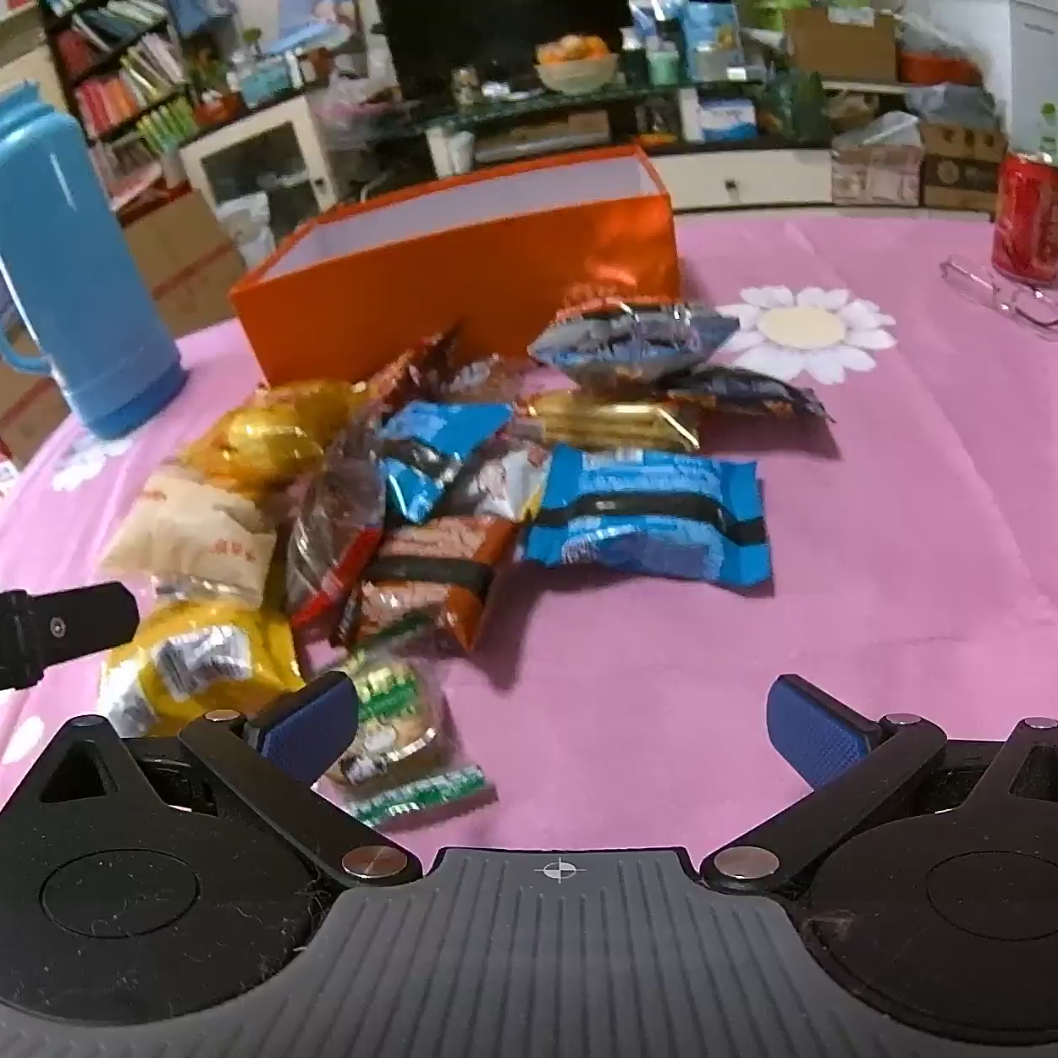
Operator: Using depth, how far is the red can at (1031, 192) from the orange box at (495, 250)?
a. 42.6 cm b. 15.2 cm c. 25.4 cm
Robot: a.
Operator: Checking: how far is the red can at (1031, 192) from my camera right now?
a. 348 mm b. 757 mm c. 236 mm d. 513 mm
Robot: a.
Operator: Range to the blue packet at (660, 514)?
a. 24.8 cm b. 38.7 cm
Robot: a.
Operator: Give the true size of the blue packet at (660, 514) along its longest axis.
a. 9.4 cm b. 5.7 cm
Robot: a.
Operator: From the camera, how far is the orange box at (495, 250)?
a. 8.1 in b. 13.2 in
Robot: b.
